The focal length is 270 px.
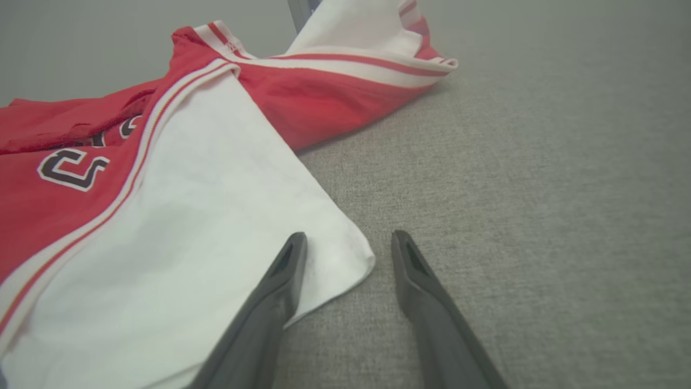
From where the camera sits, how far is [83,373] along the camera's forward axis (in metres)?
0.08

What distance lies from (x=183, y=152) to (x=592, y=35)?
0.884ft

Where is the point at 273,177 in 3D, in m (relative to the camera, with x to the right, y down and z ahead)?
(-0.029, -0.015, 0.106)

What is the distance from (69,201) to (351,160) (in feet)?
0.50

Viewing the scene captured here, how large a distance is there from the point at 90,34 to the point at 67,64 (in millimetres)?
103

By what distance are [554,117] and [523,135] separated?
0.073 feet

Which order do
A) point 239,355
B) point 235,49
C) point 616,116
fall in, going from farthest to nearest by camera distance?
point 235,49 > point 616,116 > point 239,355

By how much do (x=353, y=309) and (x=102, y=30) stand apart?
714 millimetres

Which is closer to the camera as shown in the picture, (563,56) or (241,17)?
(563,56)

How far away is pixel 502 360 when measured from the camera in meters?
0.07

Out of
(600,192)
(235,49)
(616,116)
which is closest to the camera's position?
(600,192)

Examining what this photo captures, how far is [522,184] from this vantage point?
0.10m

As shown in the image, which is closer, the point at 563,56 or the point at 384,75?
the point at 384,75

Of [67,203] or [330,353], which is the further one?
[67,203]

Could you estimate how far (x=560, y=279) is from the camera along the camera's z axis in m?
0.08

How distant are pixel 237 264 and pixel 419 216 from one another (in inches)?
2.72

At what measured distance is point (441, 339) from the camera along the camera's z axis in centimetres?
6.3

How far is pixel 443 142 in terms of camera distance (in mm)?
124

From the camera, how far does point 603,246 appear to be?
0.271 ft

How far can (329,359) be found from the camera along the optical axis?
7.7cm

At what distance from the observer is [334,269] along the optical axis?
90mm

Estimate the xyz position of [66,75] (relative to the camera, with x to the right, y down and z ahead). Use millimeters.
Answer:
(-596, -297, 537)

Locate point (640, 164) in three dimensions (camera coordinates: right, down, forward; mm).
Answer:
(116, -20, 100)
